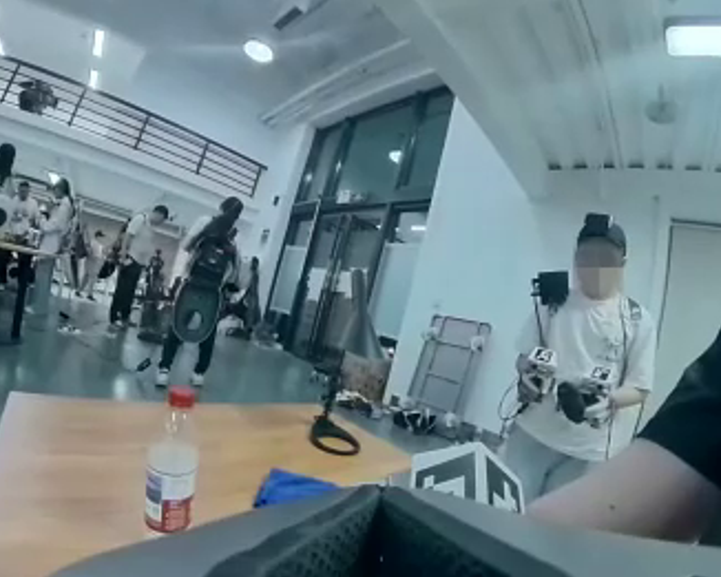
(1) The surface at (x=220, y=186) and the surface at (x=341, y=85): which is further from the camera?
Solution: surface at (x=220, y=186)
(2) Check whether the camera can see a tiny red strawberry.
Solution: No.
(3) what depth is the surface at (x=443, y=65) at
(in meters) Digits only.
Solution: 1.71
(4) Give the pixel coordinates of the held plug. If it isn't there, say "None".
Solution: None
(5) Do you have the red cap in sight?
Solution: Yes.
